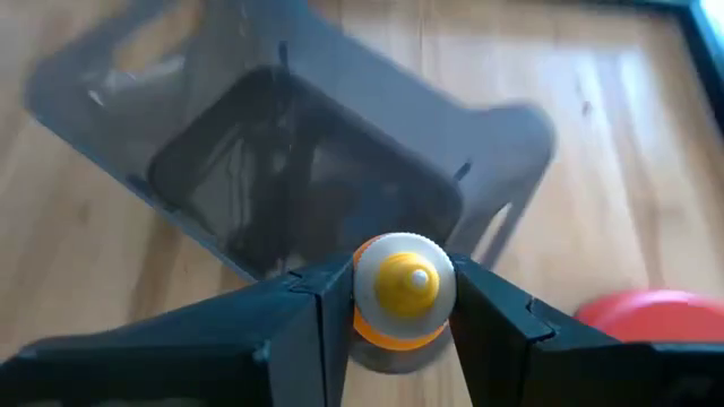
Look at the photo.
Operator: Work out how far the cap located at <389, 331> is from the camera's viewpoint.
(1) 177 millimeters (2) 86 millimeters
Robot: (2) 86 millimeters
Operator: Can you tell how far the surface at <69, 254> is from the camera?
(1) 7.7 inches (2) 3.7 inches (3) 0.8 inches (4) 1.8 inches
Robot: (1) 7.7 inches
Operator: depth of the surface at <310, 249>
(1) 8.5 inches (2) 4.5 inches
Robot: (1) 8.5 inches
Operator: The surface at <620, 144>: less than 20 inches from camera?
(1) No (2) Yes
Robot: (2) Yes
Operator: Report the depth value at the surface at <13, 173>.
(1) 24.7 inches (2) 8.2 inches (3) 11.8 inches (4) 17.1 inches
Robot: (2) 8.2 inches
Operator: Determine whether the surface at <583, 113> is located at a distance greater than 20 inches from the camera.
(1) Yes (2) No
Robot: (2) No
